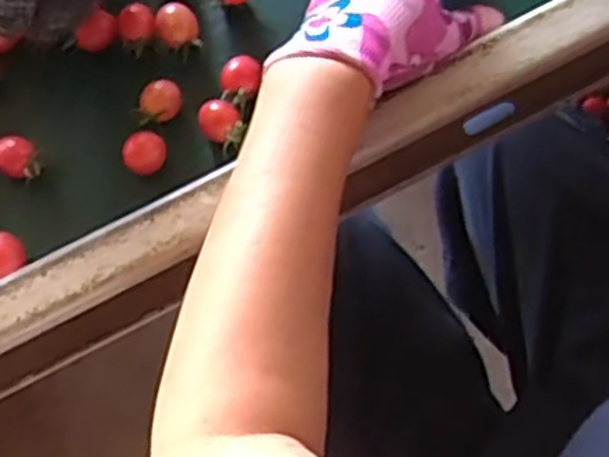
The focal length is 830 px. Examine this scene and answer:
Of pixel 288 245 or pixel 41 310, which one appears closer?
pixel 288 245

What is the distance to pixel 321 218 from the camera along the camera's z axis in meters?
0.392

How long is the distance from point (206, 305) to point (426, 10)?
0.203 m

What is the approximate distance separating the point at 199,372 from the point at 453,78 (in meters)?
0.226

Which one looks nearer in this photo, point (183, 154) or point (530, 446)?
point (183, 154)

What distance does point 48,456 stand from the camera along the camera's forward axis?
0.943m

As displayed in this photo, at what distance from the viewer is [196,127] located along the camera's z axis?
1.669 ft

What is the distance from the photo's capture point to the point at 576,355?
638 mm

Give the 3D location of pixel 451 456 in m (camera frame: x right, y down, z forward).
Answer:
(0.103, 0.160, 0.597)

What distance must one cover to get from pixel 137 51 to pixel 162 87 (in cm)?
3.6

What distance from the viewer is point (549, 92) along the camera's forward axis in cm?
55.4

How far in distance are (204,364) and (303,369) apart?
0.044m

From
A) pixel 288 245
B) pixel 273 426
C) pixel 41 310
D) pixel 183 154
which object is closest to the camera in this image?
pixel 273 426

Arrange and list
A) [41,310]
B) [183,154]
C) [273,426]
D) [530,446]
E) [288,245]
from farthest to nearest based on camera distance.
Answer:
1. [530,446]
2. [183,154]
3. [41,310]
4. [288,245]
5. [273,426]

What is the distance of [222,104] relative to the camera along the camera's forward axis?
50.2 centimetres

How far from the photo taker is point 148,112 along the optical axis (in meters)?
0.507

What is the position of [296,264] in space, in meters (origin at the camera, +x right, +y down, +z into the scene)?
(-0.004, 0.016, 0.380)

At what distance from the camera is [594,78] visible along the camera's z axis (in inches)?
21.86

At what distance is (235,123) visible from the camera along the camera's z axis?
495mm

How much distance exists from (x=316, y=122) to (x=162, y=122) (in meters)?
0.146

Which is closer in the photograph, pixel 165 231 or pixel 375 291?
pixel 165 231

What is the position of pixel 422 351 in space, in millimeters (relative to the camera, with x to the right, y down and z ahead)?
(90, 94, 649)

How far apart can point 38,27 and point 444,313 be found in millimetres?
380
